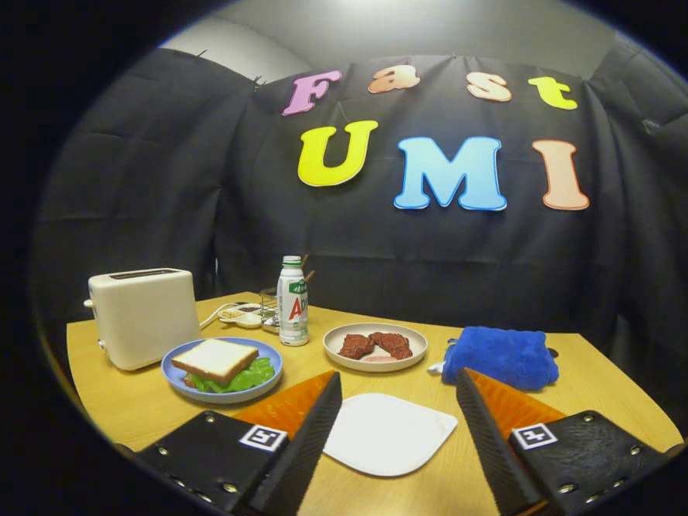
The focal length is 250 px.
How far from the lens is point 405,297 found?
0.76m

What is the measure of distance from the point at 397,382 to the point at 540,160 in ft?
2.72

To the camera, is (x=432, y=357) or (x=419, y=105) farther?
(x=419, y=105)

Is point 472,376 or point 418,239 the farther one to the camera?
point 418,239

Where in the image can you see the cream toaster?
(143, 315)

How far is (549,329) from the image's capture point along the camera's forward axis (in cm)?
56.1

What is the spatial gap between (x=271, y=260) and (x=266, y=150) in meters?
0.56

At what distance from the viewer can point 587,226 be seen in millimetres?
505

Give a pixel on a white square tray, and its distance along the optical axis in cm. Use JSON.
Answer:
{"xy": [389, 432], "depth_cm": 21.7}

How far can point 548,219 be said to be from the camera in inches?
22.33

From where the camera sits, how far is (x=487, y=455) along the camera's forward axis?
5.6 cm

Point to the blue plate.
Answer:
(174, 377)

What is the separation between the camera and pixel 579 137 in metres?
0.49

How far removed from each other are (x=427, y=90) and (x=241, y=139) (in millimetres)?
890

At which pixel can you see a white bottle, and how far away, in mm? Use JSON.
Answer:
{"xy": [293, 311], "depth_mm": 502}

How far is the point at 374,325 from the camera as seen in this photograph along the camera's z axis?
1.928ft

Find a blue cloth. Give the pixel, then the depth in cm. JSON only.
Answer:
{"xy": [499, 357], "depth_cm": 29.9}

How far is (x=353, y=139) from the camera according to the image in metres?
0.85

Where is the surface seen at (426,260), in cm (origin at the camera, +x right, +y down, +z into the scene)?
(24.7, 0.8, 73.2)

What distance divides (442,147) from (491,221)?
32.5cm

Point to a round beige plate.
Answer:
(374, 361)

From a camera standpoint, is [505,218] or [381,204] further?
[381,204]

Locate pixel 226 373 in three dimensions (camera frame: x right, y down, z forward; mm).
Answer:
(-167, 166, 277)
